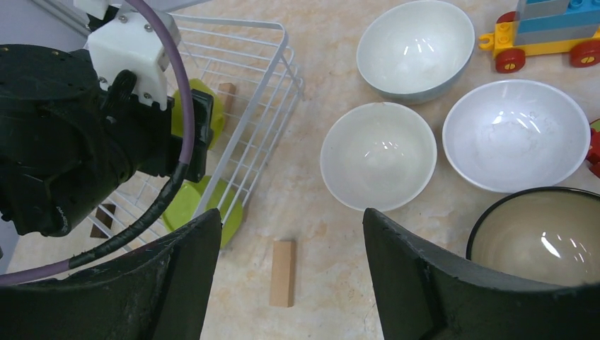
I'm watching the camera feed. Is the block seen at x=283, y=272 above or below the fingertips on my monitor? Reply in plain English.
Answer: In the image, the block seen at x=283, y=272 is below the fingertips.
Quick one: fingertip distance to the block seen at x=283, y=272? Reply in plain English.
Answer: Close to 236 millimetres.
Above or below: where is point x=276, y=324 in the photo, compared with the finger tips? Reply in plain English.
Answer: Point x=276, y=324 appears below the finger tips in the photo.
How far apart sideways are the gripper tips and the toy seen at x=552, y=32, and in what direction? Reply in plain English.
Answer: 248 millimetres to the right, approximately.
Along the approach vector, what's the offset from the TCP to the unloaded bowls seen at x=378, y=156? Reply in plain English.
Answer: Around 173 millimetres to go.
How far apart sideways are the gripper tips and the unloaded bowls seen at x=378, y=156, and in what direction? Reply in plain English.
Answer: It comes to 99 millimetres to the right.
